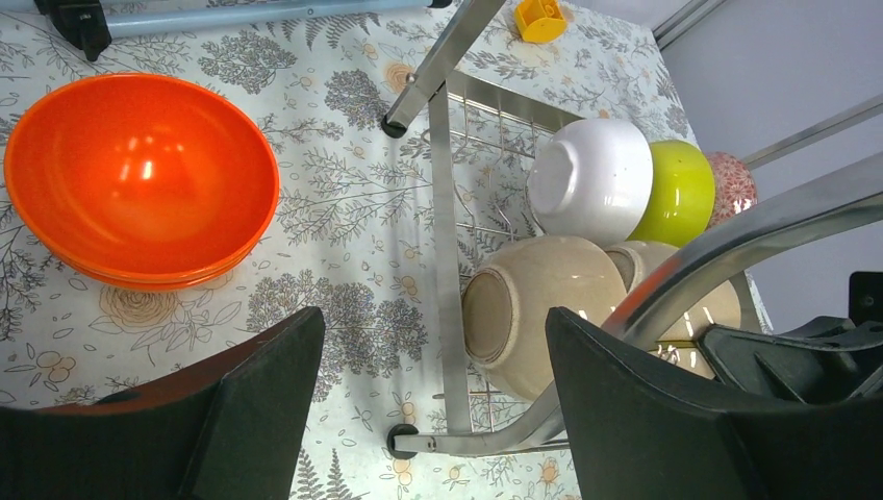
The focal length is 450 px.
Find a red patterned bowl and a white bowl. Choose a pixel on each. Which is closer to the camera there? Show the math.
Red patterned bowl: pixel (734, 181), depth: about 38.7 cm
White bowl: pixel (589, 179), depth: about 32.3 cm
Comparison: 32.3 < 38.7
Closer: white bowl
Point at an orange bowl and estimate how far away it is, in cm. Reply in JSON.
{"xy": [142, 174], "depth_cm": 23.5}
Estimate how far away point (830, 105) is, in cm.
59.7
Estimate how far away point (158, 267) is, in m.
0.223
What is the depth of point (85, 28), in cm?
26.9
